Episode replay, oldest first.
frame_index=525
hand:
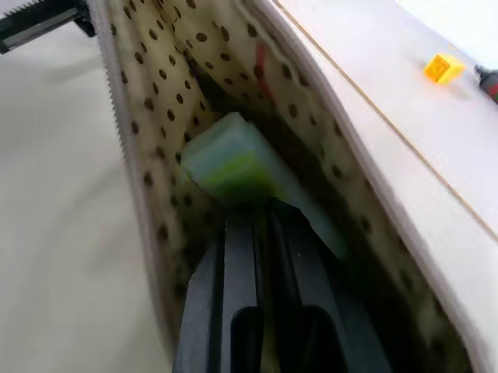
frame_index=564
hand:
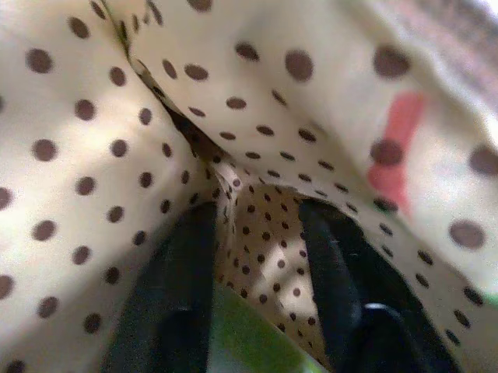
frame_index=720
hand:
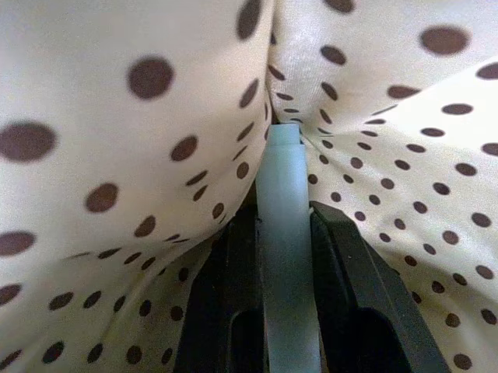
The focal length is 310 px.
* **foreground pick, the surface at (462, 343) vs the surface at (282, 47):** surface at (282, 47)
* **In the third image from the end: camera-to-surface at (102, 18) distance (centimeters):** 7.5
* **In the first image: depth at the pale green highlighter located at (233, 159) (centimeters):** 9.1
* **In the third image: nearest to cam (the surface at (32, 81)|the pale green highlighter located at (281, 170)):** surface at (32, 81)
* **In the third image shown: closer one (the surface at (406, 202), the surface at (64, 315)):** surface at (64, 315)
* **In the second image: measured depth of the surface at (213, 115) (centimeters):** 7.4
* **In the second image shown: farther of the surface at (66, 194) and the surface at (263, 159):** surface at (263, 159)
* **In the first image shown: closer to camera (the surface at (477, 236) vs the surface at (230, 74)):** surface at (230, 74)
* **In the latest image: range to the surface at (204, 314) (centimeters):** 6.1
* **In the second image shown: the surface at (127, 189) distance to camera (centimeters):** 7.4
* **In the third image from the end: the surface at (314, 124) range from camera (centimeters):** 7.2
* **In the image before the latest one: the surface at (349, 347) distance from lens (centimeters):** 6.5
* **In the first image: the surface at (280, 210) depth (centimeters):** 8.8
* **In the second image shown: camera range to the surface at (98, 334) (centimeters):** 7.3
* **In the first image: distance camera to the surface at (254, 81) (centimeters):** 8.9
